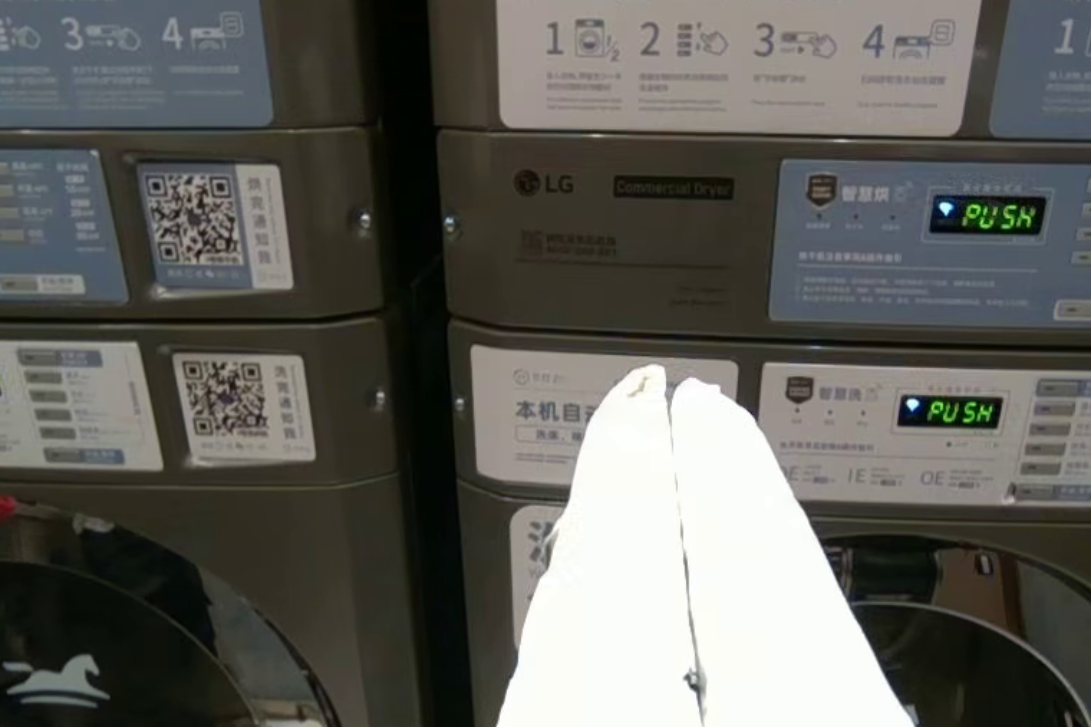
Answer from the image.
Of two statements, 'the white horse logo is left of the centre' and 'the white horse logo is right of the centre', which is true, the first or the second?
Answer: the first
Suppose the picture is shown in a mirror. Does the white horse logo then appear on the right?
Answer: yes
